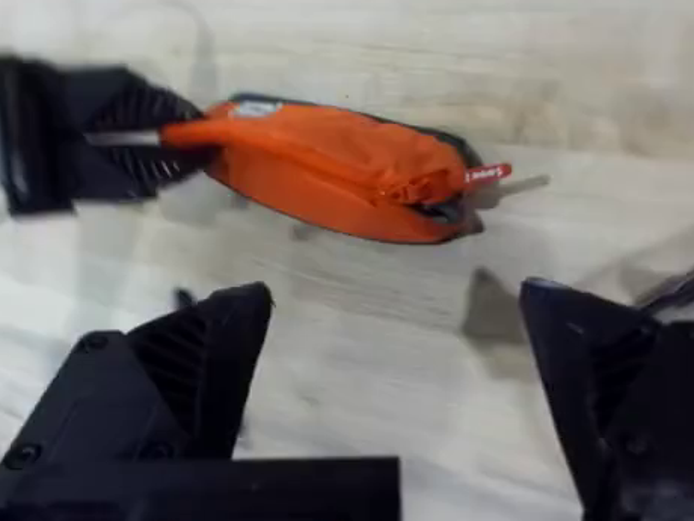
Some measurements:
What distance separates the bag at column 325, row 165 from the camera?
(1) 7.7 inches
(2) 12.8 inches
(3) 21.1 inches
2
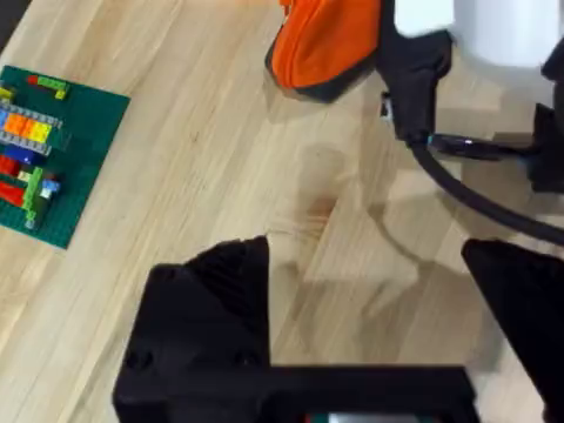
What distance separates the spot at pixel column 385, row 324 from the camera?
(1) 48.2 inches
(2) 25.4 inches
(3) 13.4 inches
3
